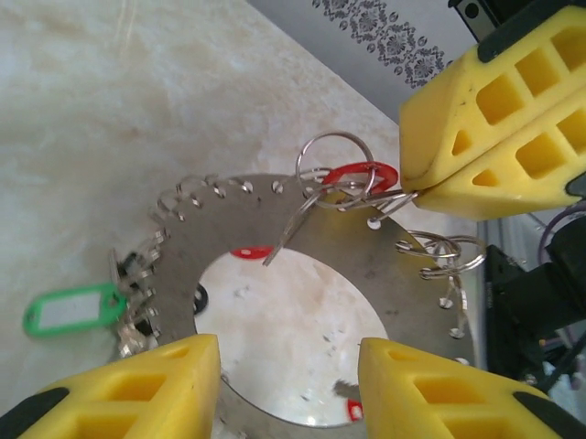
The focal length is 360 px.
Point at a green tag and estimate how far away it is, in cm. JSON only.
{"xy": [76, 310], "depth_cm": 18.8}
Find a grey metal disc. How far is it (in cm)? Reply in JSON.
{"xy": [179, 267], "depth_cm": 15.2}
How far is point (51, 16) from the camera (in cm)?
31.6
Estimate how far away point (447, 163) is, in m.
0.096
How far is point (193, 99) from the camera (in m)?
0.349
